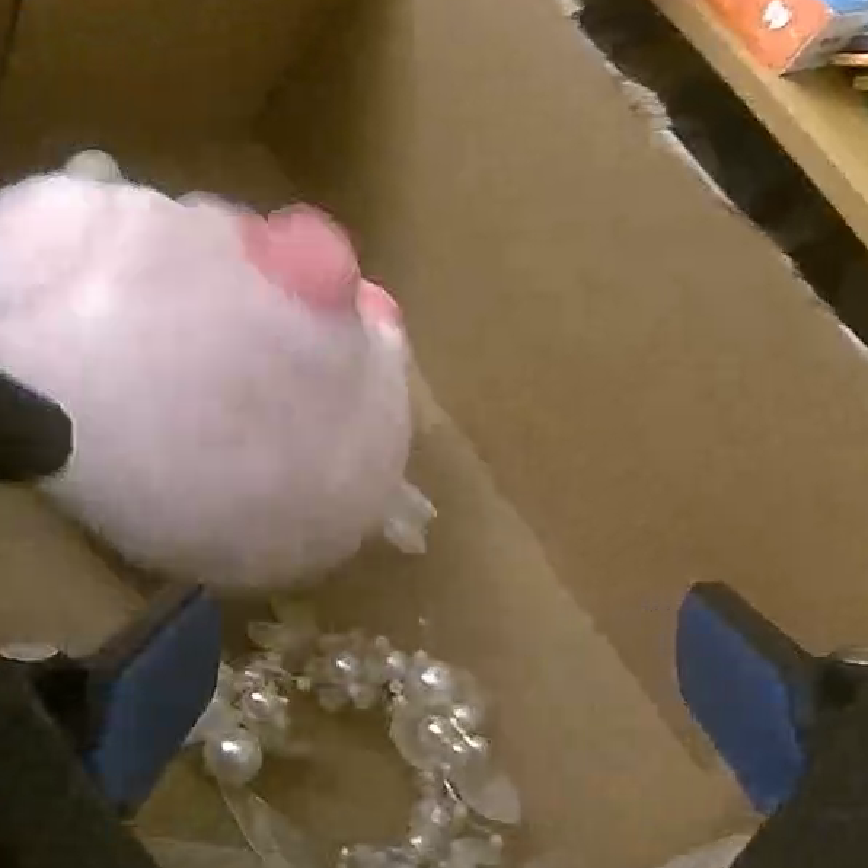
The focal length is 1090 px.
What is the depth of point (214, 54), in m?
0.28
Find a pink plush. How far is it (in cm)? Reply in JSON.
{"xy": [223, 357], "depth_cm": 19.9}
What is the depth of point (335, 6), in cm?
28.3
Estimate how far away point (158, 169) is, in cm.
30.0
